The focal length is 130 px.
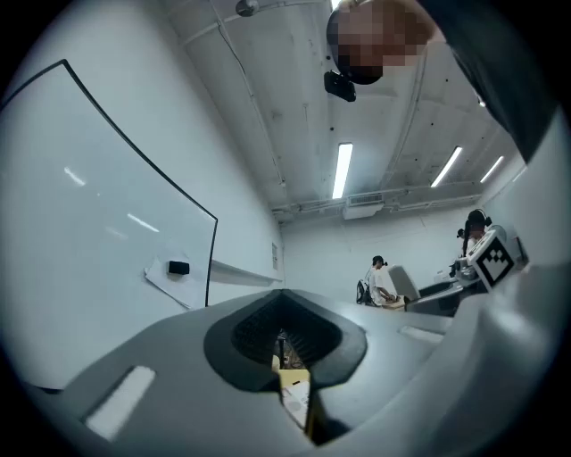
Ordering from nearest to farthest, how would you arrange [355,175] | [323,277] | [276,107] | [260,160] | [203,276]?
[203,276] → [276,107] → [260,160] → [355,175] → [323,277]

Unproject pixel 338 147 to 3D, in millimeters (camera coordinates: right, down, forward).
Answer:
(759, -1131, 1674)

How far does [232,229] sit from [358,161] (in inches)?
105.38

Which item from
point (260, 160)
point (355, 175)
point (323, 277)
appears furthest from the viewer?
point (323, 277)

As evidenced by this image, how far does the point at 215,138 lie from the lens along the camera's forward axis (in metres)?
1.25

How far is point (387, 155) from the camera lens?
2.25m

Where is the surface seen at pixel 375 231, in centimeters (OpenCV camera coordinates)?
(251.4, 12.2, 335.0)

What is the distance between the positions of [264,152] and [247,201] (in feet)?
2.90

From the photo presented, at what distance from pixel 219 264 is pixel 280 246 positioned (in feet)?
8.12

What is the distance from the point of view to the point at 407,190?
2.72 meters

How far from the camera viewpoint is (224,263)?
3.714 ft

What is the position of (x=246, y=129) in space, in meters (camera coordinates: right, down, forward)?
(-0.560, -1.424, 1.675)

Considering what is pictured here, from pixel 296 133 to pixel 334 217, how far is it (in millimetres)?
2553

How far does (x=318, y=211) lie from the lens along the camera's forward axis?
3.81 meters

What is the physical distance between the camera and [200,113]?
3.178 feet

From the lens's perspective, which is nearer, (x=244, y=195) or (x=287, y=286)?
(x=244, y=195)

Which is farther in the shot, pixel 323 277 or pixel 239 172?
pixel 323 277

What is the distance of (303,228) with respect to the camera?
3.83m

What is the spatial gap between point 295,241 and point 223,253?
2.70 metres

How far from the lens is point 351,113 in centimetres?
162.8

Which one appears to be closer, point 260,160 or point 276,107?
point 276,107

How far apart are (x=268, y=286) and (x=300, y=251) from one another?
137.8 centimetres

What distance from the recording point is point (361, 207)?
3.07 meters
